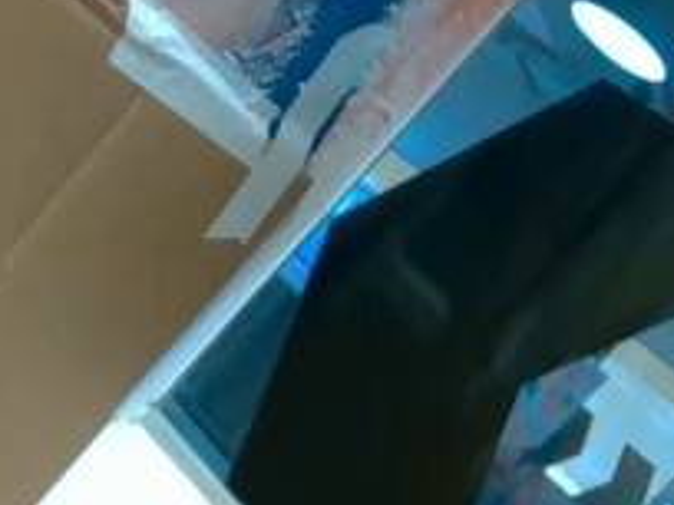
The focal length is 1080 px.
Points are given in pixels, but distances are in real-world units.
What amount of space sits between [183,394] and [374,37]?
0.329 meters

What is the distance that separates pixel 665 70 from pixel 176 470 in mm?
479

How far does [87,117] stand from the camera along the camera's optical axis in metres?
0.643

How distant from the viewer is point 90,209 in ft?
2.276

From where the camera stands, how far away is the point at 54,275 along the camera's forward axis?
0.707m

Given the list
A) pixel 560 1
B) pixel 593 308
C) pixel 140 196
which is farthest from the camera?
pixel 560 1

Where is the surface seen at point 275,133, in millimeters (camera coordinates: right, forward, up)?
(-47, 785, 85)

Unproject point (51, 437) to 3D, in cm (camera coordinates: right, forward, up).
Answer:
(-22.5, 81.7, -14.6)

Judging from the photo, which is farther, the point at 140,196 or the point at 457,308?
the point at 457,308

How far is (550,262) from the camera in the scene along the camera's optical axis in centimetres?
83.2

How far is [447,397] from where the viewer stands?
820mm

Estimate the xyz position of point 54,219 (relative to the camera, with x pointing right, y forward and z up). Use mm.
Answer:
(-182, 674, 21)

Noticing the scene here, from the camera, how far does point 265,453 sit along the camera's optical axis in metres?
0.853

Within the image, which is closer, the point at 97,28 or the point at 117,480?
the point at 97,28

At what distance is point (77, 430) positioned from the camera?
0.837m

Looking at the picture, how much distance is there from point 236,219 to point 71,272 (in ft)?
0.482

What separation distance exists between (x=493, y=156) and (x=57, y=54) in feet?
1.301

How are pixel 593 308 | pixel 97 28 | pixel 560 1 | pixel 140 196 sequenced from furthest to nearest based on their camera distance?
pixel 560 1 > pixel 593 308 > pixel 140 196 > pixel 97 28

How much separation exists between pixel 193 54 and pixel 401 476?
349mm

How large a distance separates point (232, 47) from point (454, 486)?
35.1 centimetres

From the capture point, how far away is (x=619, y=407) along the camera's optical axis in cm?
77.7

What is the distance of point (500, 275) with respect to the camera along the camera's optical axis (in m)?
0.841

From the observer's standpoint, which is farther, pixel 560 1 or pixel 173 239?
pixel 560 1
